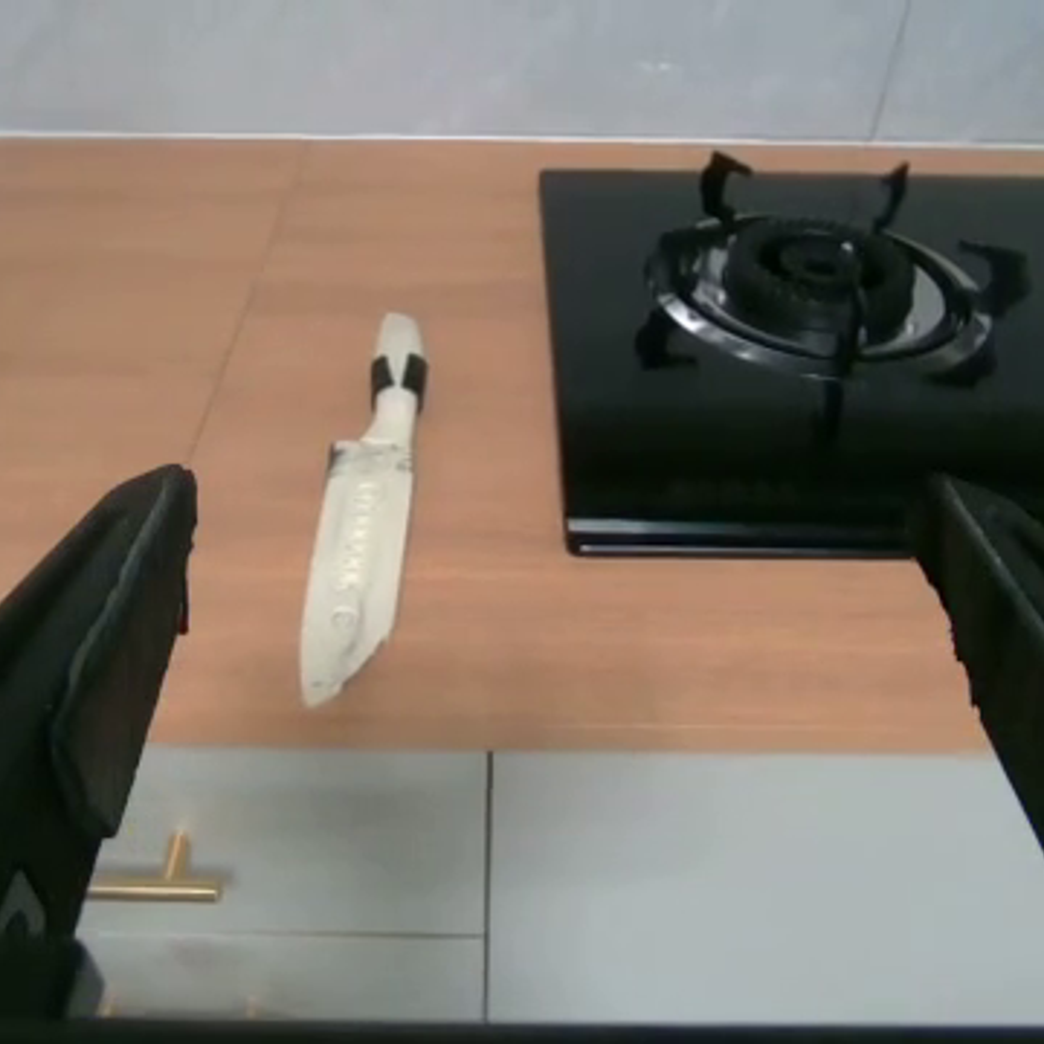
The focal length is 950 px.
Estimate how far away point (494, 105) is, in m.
0.76
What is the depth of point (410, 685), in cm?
37.1
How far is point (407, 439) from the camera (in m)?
0.47
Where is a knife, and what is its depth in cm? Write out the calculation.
Position in the image: (361, 543)
Edge pixels: (324, 505), (410, 518)
Apparent span = sqrt((410 - 324)^2 + (518 - 505)^2) = 87 px
Actual span ≈ 3.9 cm
Distance from the camera = focal length * actual span / apparent span = 950 * 3.9 / 87 = 42.6 cm
